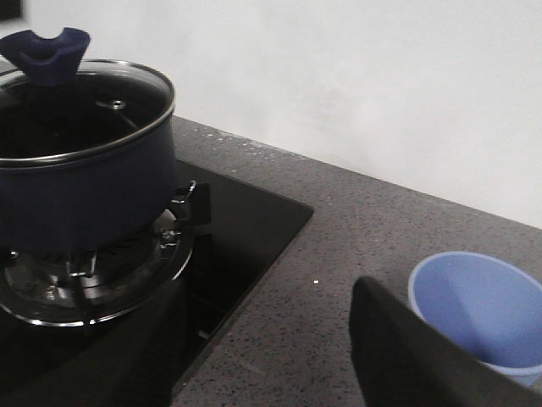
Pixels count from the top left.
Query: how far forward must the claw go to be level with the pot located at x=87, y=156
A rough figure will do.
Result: About 16 cm
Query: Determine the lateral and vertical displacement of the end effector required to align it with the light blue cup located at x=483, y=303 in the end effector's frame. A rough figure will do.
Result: Right: 14 cm, down: 9 cm
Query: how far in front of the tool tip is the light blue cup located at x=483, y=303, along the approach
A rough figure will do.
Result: About 13 cm
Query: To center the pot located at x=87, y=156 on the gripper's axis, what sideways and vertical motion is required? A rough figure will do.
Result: Left: 12 cm, up: 0 cm
